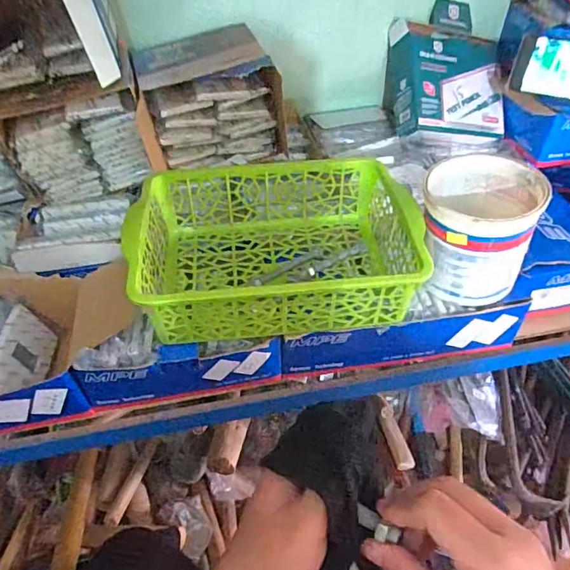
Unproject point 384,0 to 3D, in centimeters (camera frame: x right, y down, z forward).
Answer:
(15.6, -44.4, 74.0)

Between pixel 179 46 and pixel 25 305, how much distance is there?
16.07 inches

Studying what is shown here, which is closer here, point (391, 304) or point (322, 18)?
point (391, 304)

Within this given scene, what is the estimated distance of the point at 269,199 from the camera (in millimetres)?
608

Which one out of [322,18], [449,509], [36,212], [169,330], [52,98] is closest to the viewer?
[449,509]

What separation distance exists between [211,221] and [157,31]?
1.018 feet

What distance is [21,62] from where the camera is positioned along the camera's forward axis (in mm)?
579

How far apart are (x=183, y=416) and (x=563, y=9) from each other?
0.75 metres

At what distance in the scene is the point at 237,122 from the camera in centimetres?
67.2

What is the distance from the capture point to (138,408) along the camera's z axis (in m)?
0.54

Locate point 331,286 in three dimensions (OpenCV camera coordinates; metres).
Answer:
(0.043, 0.001, 0.444)

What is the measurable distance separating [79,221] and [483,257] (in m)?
0.55

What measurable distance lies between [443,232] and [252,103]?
1.131 feet

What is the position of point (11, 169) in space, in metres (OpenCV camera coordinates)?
(-0.366, -0.154, 0.634)

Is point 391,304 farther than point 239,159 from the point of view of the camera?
No

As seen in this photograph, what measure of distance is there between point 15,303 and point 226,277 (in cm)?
25.0

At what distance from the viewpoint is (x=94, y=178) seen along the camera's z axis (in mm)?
678

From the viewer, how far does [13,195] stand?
0.67 meters

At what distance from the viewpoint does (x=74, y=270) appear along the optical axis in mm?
580

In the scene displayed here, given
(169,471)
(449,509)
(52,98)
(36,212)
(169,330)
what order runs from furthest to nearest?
(169,471) → (36,212) → (52,98) → (169,330) → (449,509)

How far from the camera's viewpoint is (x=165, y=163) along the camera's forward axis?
26.33 inches

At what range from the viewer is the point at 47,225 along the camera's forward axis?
67.7 centimetres

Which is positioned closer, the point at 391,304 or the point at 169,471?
the point at 391,304
